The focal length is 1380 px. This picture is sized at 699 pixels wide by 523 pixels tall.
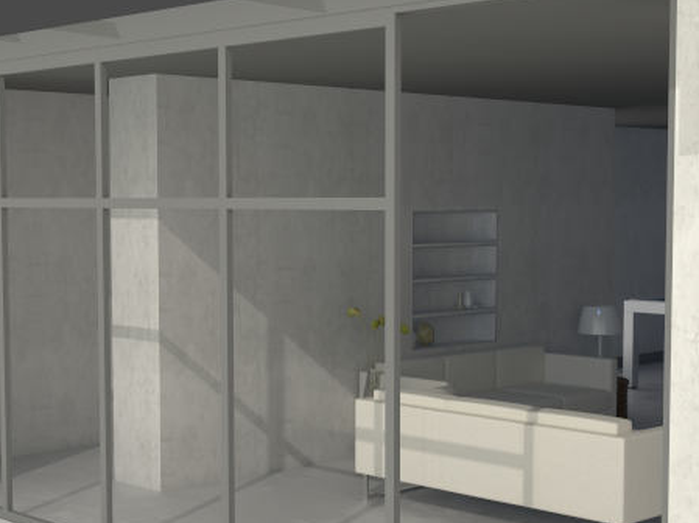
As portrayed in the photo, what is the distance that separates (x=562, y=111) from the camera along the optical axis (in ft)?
35.8

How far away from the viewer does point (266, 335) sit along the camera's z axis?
8.84 metres

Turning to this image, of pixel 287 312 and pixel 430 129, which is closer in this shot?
pixel 287 312

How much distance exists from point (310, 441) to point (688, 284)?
5036 mm

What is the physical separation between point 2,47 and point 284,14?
226cm

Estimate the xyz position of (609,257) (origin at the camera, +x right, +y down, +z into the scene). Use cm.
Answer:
(215, -3, 1143)

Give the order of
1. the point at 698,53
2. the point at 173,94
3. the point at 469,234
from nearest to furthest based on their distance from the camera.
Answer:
the point at 698,53 → the point at 173,94 → the point at 469,234

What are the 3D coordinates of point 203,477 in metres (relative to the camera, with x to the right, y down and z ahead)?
(-0.91, 1.34, 8.51)

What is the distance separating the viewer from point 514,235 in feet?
34.6

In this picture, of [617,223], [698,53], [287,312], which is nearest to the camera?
[698,53]

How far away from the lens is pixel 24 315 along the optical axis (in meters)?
9.46

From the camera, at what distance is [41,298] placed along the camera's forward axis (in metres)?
9.55

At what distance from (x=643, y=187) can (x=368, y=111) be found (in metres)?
6.00

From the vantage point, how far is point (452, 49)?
685 cm

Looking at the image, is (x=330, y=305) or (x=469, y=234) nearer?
(x=330, y=305)

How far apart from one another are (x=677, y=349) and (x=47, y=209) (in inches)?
238

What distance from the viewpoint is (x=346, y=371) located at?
9.35 m

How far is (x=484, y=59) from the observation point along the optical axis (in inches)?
291

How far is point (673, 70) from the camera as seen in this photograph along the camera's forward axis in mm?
4445

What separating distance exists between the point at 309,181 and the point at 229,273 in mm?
3009

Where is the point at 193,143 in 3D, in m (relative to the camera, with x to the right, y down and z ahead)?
(-0.94, -0.71, 8.39)

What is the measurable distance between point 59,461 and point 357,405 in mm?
2370

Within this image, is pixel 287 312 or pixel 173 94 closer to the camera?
pixel 173 94
